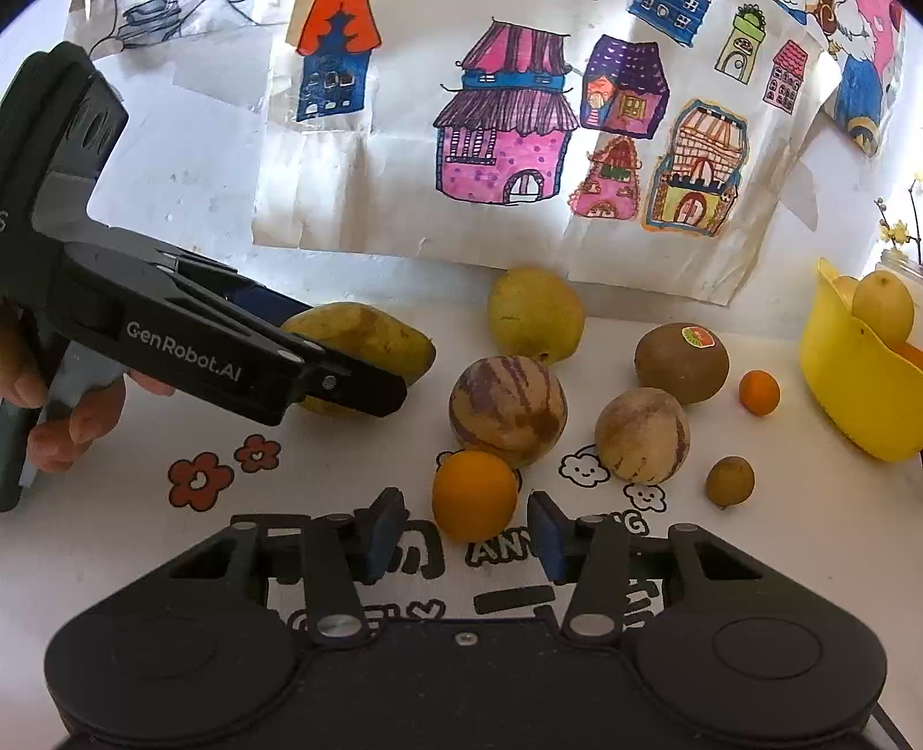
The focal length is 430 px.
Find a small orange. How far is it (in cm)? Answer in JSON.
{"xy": [476, 490], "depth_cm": 15.1}
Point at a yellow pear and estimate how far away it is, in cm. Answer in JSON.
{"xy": [536, 316], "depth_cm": 22.0}
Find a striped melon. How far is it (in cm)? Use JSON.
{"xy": [507, 404], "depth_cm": 16.6}
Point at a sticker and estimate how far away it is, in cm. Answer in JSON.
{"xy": [693, 334], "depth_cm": 22.7}
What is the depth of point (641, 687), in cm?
4.2
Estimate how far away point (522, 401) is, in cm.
16.7
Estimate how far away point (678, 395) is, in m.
0.233
